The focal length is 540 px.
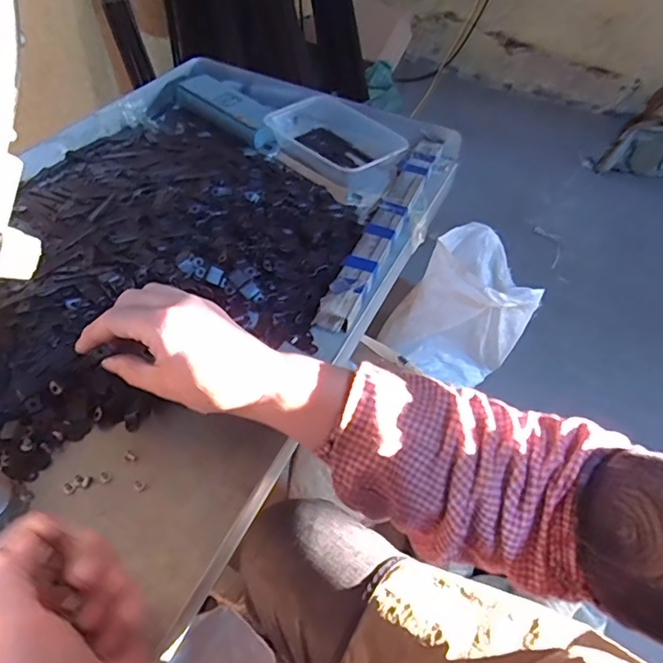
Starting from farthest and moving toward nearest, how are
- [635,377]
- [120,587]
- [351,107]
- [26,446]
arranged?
1. [635,377]
2. [351,107]
3. [26,446]
4. [120,587]

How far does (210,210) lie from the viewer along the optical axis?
57.2cm

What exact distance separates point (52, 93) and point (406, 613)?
1653mm

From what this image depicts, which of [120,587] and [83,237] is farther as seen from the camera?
[83,237]

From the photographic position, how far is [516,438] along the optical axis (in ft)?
1.147

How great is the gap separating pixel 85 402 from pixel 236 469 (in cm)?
13.0

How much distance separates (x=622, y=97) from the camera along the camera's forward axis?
2.435m

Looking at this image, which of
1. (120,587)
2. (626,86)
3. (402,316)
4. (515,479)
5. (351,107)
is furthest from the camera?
(626,86)

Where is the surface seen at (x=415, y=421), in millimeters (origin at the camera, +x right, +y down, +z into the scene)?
(56, 60, 359)

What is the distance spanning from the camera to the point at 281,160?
2.170 ft

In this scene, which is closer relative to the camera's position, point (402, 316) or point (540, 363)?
point (402, 316)

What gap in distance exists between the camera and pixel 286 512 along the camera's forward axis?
56.6 centimetres

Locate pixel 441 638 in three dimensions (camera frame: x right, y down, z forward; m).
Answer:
(0.099, 0.274, 0.482)

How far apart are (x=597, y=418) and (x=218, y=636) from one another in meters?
1.644

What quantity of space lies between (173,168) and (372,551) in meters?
0.477

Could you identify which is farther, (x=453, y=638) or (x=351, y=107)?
(x=351, y=107)

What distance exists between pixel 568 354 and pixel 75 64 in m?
1.763

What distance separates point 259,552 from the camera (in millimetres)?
534

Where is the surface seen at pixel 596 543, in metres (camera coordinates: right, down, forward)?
(0.153, 0.122, 0.310)

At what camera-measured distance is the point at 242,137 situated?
0.671m

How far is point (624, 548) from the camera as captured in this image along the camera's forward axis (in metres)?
0.295

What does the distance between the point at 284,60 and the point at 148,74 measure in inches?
15.54

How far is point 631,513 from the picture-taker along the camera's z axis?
29.6 cm
